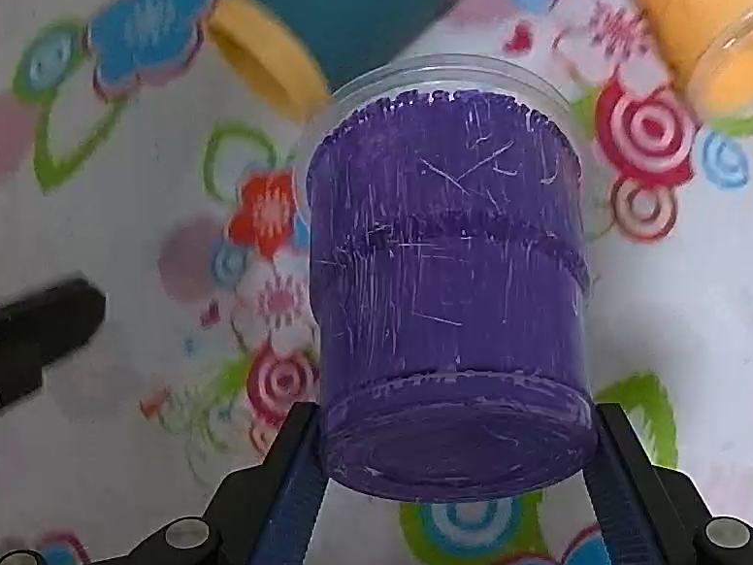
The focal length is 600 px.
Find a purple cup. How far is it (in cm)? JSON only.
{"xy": [445, 282], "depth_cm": 10.2}
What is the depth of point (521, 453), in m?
0.104
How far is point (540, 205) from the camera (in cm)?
11.6
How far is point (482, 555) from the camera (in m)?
0.203
